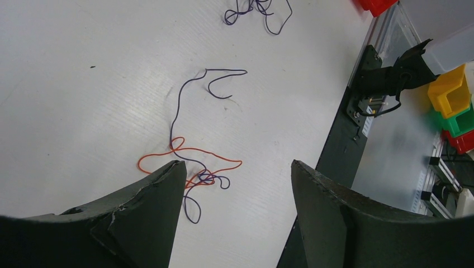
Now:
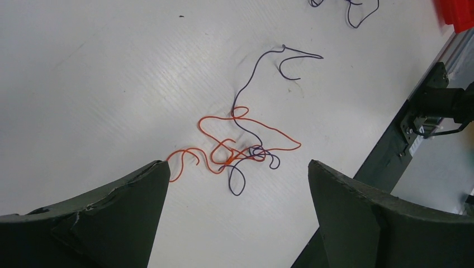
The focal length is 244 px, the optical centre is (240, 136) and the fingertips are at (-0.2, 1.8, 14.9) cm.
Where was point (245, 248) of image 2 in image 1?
out of view
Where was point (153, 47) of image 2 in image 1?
[69, 104]
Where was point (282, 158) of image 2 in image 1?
[231, 177]
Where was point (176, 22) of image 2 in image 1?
[89, 74]
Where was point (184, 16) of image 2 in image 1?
[95, 66]
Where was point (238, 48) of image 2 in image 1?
[162, 82]
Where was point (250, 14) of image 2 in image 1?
[165, 47]
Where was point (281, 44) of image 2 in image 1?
[204, 68]
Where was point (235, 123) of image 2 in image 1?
[175, 155]
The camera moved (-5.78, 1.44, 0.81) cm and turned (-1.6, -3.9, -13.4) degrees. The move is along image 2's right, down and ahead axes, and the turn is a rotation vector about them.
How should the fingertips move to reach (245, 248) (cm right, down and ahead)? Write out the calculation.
In image 1: out of view, so can't triangulate
Depth ≈ 36.6 cm
Right of the camera ≈ 0.8 cm
Down from the camera ≈ 17.0 cm
Offset = (right, down, depth) − fingertips = (0.8, 17.0, 36.6) − (-0.2, 1.8, 14.9) = (1.0, 15.2, 21.7) cm
Between the fingers? no
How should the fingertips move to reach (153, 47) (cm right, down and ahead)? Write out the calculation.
In image 1: (69, 104)
Lens distortion: small
Corrected for the turn = (69, 104) rotated by (1.6, 3.9, 13.4) degrees = (104, 63)
Shift in x = 104 − 153 = -49 px
Pixels from centre = 104 − 240 = -136 px
Depth = (focal length × move right − pixels from centre × move ahead) / shift = (244 × (-5.78) − (-136) × 0.81) / (-49) = (-1410.32 − (-110.16)) / (-49) = -1300.16 / (-49) = 26.5 cm
Right of the camera ≈ -9.6 cm
Down from the camera ≈ -9.7 cm
Offset = (right, down, depth) − fingertips = (-9.6, -9.7, 26.5) − (-0.2, 1.8, 14.9) = (-9.4, -11.5, 11.6) cm
Between the fingers? no
